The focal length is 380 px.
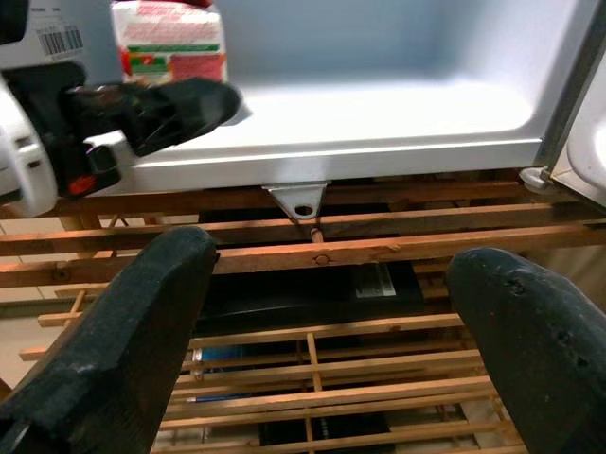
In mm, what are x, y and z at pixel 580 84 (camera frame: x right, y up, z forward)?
(179, 87, 243)

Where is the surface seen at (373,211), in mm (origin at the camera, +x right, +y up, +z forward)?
(54, 7, 289)

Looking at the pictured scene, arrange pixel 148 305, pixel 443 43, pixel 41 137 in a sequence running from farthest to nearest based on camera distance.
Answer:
pixel 443 43 → pixel 41 137 → pixel 148 305

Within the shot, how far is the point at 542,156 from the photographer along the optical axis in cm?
27.5

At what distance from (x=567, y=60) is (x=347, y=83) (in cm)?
17.3

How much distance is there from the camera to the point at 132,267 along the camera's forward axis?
7.3 centimetres

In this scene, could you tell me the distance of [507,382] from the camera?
0.255 feet

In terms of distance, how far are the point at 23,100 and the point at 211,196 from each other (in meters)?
0.146

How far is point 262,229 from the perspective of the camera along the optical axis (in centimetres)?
24.9

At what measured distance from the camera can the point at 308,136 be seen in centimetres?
26.5

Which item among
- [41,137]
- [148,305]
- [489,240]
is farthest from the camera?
[489,240]

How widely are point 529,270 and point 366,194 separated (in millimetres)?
211

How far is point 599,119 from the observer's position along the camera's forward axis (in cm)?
22.2

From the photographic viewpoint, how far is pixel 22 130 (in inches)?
5.36

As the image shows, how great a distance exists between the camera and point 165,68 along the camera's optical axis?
0.801ft

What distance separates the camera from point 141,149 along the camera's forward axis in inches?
6.46

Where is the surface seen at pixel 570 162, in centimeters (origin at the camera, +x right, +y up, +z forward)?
(17.3, 3.8, 24.2)

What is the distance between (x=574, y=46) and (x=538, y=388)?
10.07 inches

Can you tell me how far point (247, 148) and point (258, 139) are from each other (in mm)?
11

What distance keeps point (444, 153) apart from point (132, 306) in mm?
252

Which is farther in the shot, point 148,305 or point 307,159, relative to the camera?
point 307,159

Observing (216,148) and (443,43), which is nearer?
(216,148)

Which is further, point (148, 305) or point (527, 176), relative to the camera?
point (527, 176)
